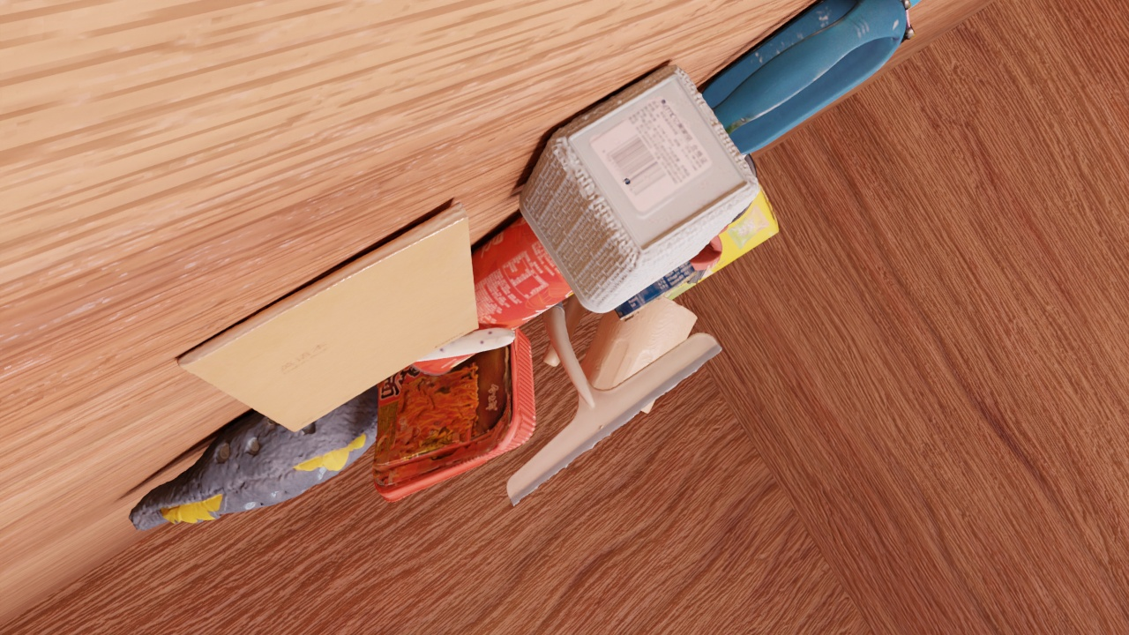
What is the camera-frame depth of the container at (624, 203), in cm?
43.1
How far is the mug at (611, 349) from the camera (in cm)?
77.9
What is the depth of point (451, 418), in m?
0.69
